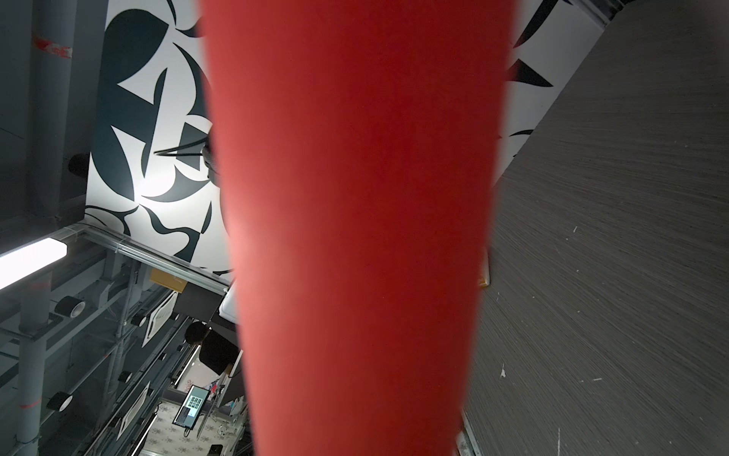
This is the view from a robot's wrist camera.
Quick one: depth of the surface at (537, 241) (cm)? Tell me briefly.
Measured from the camera, the surface at (537, 241) is 46.4 centimetres away.
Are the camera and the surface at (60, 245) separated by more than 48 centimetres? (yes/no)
Yes
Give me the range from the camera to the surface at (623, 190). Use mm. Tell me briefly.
Seen from the camera, the surface at (623, 190) lies at a depth of 369 millimetres.
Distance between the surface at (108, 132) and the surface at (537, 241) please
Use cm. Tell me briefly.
The surface at (108, 132) and the surface at (537, 241) are 97.1 centimetres apart.
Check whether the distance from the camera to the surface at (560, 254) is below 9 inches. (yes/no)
No
